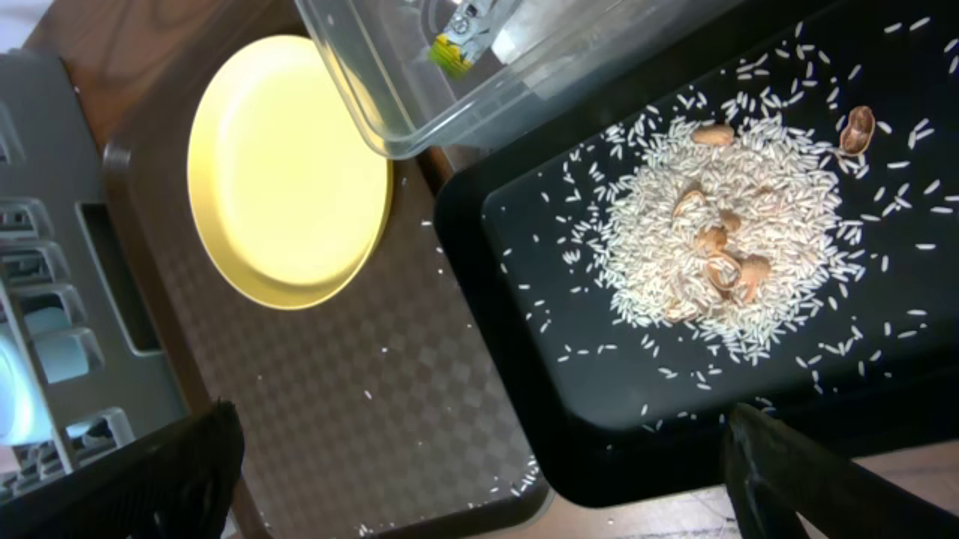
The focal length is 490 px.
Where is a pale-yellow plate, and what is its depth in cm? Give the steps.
Location: (288, 177)
Edge pixels: (215, 76), (345, 284)
Size in pixels = sqrt((345 - 215)^2 + (284 - 76)^2) = 245 px
Physical size ≈ 17.9 cm
Distance from the camera = focal length * physical size / size in pixels = 490 * 17.9 / 245 = 35.8 cm
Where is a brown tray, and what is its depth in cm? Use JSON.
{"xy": [391, 463], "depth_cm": 34.2}
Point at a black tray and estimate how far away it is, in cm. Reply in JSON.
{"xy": [610, 463], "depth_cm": 27.0}
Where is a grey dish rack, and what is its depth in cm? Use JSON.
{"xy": [65, 271], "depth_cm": 39.5}
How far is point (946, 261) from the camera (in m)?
0.20
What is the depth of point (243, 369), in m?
0.40
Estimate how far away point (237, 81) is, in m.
0.35
